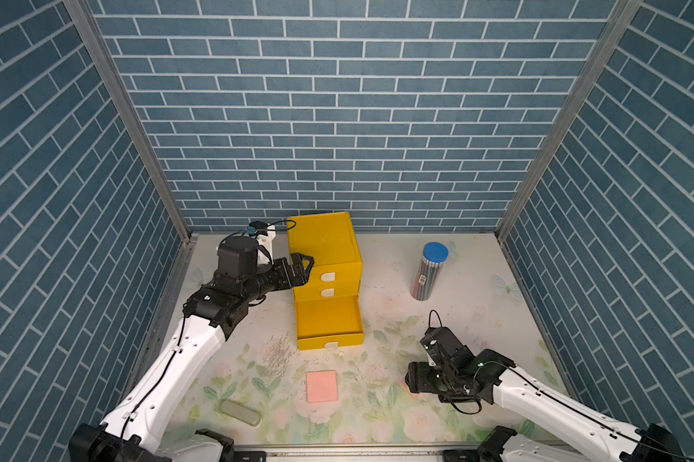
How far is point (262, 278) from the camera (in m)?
0.634
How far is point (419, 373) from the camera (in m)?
0.742
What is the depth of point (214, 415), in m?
0.833
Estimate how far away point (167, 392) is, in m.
0.435
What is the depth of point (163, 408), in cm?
43.0
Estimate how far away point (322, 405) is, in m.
0.849
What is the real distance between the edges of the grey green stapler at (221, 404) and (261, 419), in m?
0.111
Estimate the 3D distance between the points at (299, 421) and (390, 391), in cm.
24.6
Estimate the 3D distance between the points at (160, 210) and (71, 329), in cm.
51.2
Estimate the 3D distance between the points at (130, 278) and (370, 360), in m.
0.715
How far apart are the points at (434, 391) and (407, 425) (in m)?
0.152
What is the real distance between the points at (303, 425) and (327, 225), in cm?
52.9
